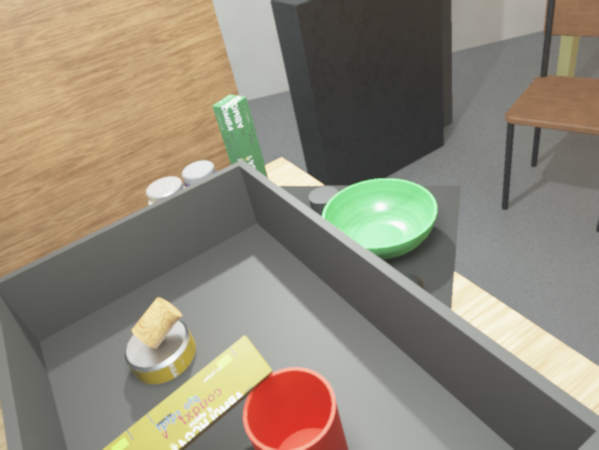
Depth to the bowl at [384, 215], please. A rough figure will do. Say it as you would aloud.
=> Seventy-eight centimetres
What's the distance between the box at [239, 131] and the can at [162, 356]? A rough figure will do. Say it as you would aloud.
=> Thirty-nine centimetres
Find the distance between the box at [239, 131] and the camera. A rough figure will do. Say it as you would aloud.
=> Eighty-two centimetres
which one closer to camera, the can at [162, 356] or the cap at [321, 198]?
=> The can
